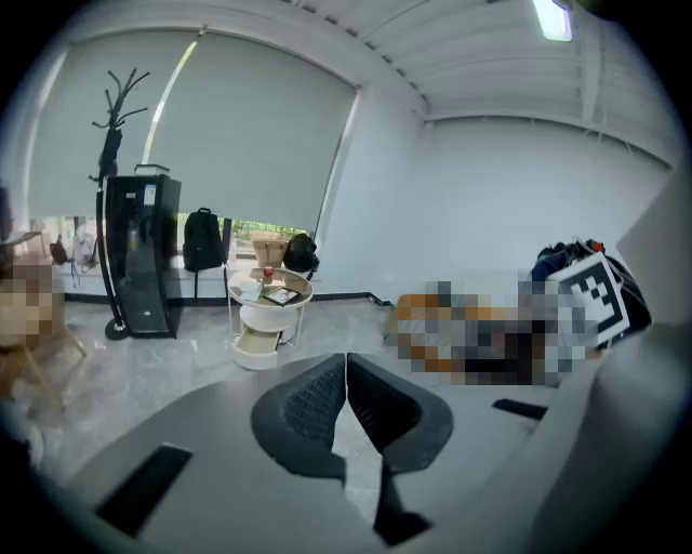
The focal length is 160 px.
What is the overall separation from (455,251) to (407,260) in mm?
662

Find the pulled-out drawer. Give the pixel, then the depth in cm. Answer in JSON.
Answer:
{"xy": [255, 346], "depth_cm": 97.9}

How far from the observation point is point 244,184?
1296 mm

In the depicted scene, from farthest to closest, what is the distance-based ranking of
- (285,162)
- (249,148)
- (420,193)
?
(420,193), (285,162), (249,148)

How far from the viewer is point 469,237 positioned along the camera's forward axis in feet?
5.086

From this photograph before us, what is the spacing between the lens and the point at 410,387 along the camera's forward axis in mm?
63

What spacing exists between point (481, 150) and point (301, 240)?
2.329 metres

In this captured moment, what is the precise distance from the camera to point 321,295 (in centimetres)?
207.7

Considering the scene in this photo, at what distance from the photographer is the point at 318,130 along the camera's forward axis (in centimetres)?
143.9

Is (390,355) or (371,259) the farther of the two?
(371,259)

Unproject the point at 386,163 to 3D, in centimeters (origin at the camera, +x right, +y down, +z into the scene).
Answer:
(47.8, -137.8, 178.7)

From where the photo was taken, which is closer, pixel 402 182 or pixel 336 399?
pixel 336 399

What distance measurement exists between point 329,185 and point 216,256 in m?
1.404

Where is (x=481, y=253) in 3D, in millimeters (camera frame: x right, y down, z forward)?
(1421, -222, 1457)

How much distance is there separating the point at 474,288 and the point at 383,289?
125.9 centimetres

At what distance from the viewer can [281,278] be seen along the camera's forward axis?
1322 mm

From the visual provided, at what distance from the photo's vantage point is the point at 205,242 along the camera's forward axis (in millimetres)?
1152

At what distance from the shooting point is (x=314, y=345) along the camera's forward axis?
53.53 inches
